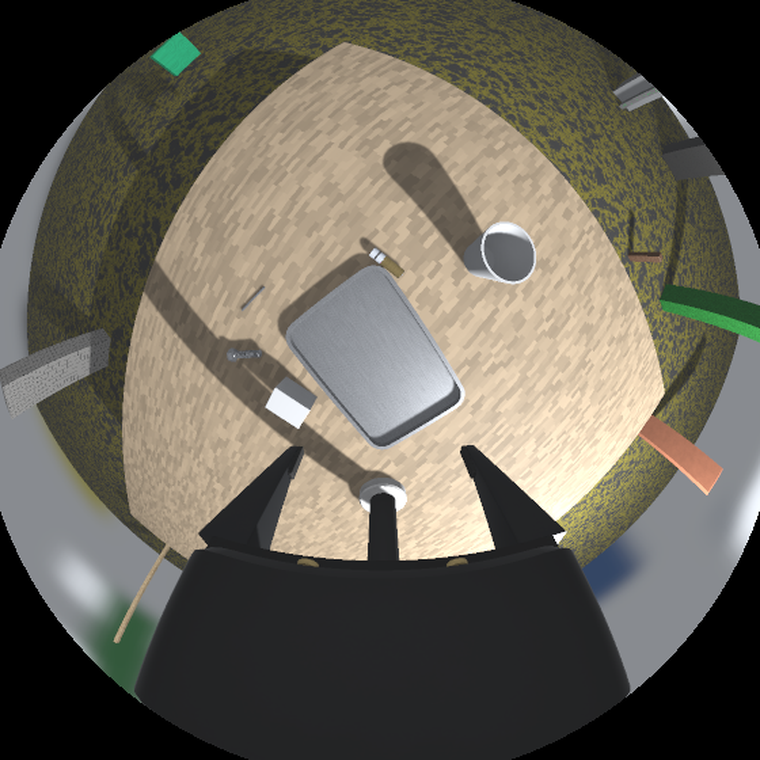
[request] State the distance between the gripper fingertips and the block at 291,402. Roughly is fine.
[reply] Estimated at 254 mm.
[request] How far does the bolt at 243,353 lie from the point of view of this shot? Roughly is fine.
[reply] That's 340 mm.
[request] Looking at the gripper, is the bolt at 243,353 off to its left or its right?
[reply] The answer is left.
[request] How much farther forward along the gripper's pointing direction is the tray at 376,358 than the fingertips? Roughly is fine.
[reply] Roughly 250 mm.
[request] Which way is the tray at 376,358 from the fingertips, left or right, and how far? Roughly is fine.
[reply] For the tray at 376,358: 7 mm left.
